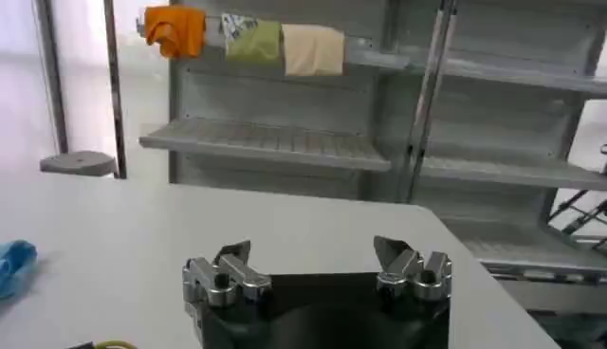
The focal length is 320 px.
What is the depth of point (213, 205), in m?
0.53
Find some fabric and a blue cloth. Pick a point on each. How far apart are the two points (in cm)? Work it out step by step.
Fabric: at (313, 42), depth: about 100.9 cm
Blue cloth: at (17, 251), depth: about 32.3 cm
Gap across the image: about 61.0 cm
Depth gap = 100.9 - 32.3 = 68.6 cm
Straight-line distance = sqrt(gap across the image^2 + depth gap^2) = sqrt(61.0^2 + 68.6^2) = 91.8 cm
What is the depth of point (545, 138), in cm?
151.7
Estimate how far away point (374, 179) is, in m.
1.50
